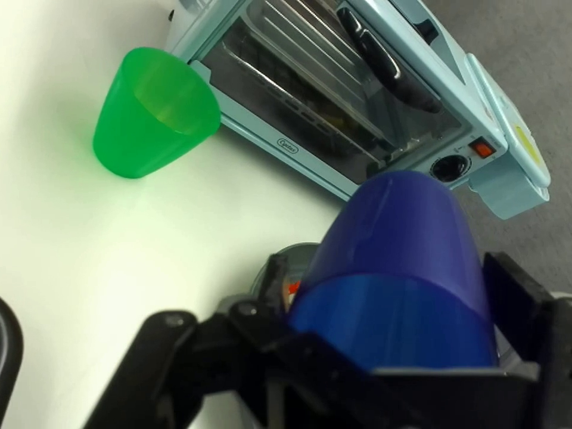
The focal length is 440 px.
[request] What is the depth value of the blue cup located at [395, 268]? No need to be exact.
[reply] 13 cm.
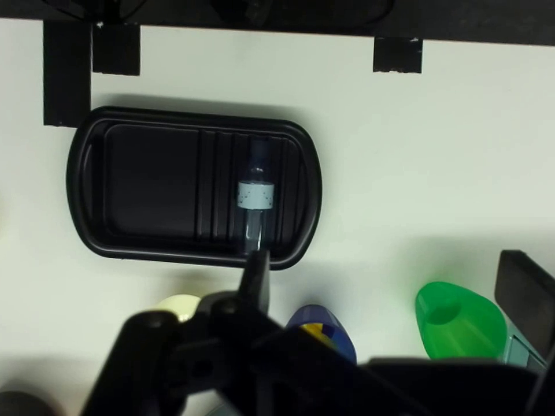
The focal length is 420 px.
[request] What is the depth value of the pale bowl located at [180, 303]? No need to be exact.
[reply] 46 cm.
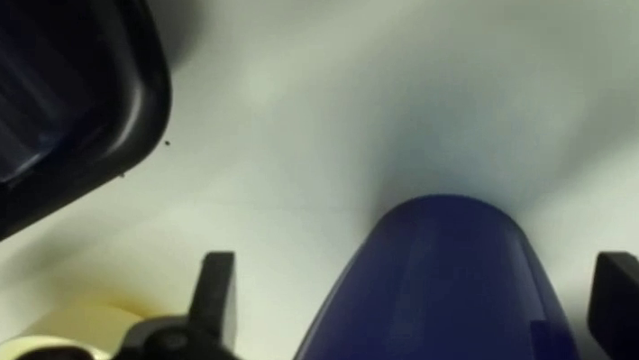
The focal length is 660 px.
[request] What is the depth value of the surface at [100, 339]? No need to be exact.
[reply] 24 cm.
